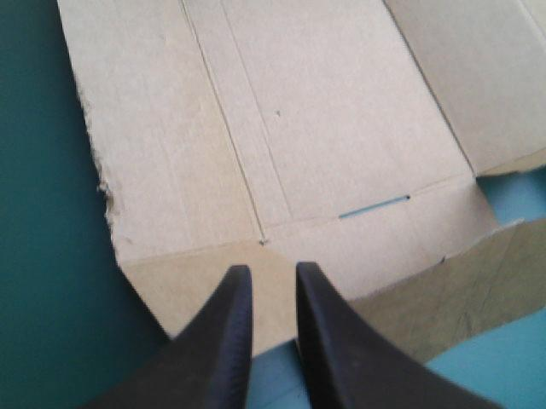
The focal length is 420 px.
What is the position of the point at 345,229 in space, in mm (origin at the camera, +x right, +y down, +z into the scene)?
(54, 33, 304)

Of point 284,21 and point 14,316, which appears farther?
point 284,21

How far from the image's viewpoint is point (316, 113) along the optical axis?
1.102ft

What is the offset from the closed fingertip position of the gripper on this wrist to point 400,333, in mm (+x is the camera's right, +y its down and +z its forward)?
(69, 50, 111)

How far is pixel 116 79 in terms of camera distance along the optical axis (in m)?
0.289

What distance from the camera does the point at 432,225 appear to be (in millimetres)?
316

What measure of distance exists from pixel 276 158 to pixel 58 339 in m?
0.182

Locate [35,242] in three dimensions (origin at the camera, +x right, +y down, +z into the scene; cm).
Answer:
(-14.6, 3.7, 26.6)

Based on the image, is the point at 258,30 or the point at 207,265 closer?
the point at 207,265

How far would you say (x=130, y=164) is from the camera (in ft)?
0.873

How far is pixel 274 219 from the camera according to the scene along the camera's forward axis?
11.77 inches

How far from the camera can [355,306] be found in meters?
0.197

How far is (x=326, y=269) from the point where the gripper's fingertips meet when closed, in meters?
0.178

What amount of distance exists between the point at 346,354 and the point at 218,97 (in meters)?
0.276

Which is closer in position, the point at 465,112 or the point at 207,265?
the point at 207,265

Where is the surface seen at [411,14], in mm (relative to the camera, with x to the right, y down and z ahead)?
(130, -155, 390)

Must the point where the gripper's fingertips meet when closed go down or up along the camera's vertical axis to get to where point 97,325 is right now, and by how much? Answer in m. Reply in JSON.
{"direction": "down", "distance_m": 0.053}

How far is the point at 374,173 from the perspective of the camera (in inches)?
12.78

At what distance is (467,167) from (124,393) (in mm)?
332

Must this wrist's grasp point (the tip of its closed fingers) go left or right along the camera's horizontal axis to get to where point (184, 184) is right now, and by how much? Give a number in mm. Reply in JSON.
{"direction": "left", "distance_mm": 58}

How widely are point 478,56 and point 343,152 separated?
0.168 metres

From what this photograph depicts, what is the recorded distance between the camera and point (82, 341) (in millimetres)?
250

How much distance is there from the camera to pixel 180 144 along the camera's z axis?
0.292 metres

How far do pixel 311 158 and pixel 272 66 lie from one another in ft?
0.286

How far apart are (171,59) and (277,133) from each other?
99 millimetres
